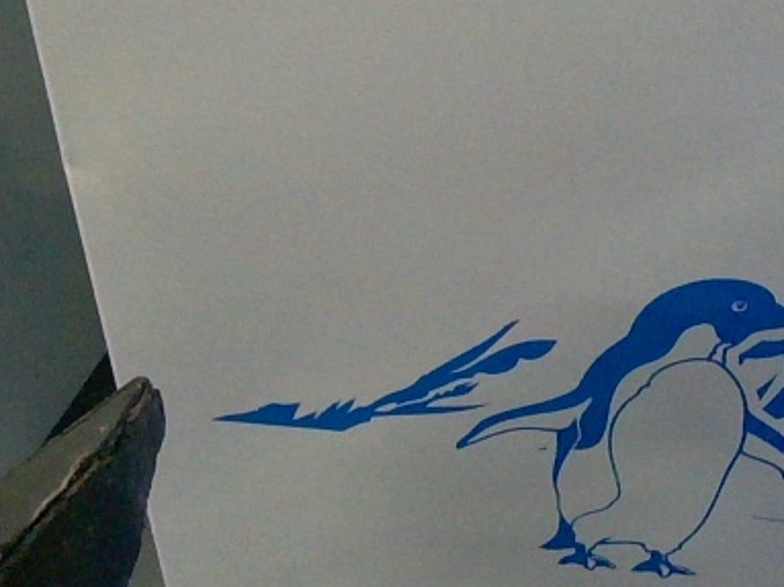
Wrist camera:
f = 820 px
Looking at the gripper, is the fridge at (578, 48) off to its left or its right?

right

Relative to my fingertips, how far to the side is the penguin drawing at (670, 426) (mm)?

right: 71 mm

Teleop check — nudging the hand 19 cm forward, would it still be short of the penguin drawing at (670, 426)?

no

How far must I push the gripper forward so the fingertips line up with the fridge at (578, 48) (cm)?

11.9 cm

